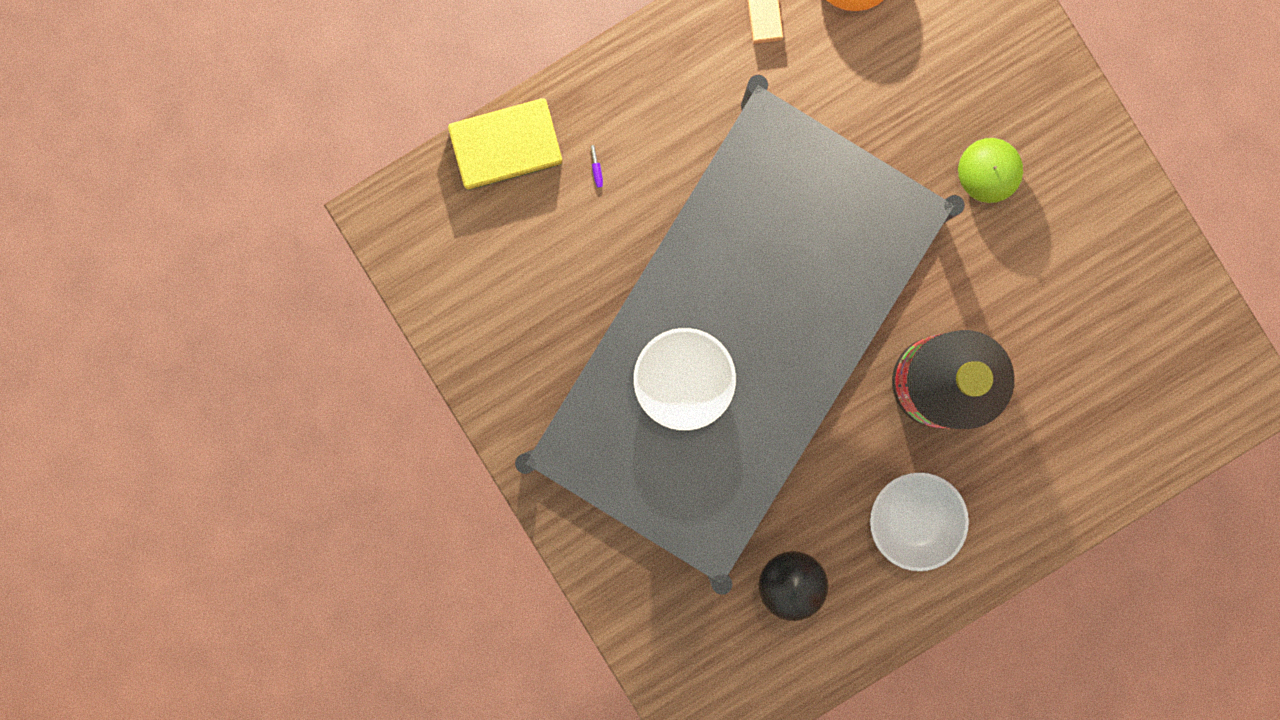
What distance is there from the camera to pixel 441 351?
2.738 m

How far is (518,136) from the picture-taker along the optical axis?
2709 mm

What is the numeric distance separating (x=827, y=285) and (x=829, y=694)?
16.78 inches

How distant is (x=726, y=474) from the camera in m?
2.559

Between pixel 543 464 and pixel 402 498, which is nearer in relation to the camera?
pixel 543 464

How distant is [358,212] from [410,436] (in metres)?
0.808

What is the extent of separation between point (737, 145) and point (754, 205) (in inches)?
2.22

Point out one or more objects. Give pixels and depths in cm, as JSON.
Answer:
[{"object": "sponge", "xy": [505, 144], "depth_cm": 270.9}, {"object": "bottle", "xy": [954, 380], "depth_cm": 244.9}]

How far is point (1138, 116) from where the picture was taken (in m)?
3.519

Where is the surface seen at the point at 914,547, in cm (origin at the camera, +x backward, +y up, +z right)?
(-273.0, -18.1, 26.4)

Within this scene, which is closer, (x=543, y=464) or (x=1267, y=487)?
(x=543, y=464)

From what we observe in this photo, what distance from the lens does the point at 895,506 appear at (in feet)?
8.962

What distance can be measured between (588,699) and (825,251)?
3.617ft

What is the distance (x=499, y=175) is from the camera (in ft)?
8.885

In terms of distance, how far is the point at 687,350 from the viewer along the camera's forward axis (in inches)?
100.63

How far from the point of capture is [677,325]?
256.1 centimetres

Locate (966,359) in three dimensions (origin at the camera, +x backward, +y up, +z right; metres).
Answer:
(-2.456, 0.000, 0.283)

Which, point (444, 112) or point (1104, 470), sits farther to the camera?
point (444, 112)
